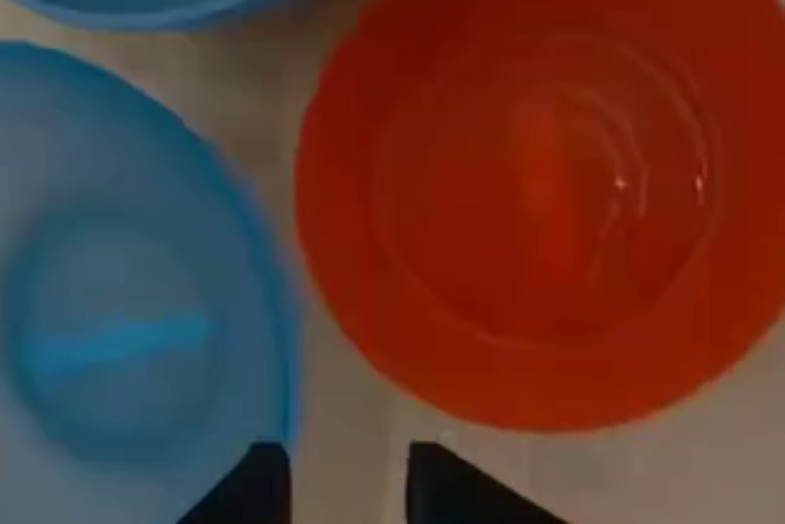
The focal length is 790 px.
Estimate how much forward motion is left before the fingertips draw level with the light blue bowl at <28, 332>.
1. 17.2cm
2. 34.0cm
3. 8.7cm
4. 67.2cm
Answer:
1.
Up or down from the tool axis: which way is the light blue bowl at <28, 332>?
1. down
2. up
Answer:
1.
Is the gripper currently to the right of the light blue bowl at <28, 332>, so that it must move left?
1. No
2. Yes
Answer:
2.
